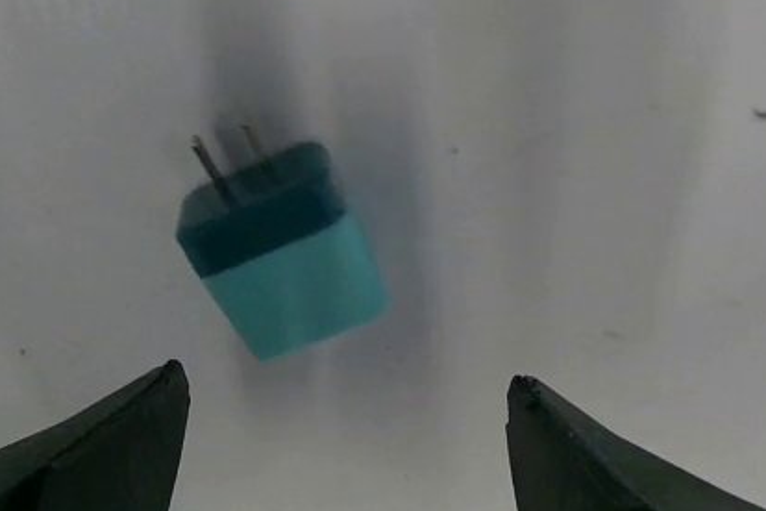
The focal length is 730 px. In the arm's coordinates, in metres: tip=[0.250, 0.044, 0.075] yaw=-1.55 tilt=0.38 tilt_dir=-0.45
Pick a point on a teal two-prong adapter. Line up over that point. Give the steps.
Teal two-prong adapter: at (282, 250)
Where the gripper would land: (324, 290)
Offset right in the image ≈ -0.010 m
Offset up in the image ≈ 0.012 m
Image right, in the arm's axes = (cos(yaw), sin(yaw)) = (cos(-1.55), sin(-1.55)) = (0.021, -1.000)
Image up, in the arm's axes = (-sin(yaw), cos(yaw)) = (1.000, 0.021)
Move = offset right × image right + offset up × image up = -0.010 × (0.021, -1.000) + 0.012 × (1.000, 0.021) = (0.012, 0.010) m
Target = tip + move = (0.250, 0.044) + (0.012, 0.010) = (0.262, 0.054) m
Length of the move = √(0.012² + 0.010²) = 0.016 m
Lined up before the move (within 0.02 m)? 0.016 < 0.02, so yes
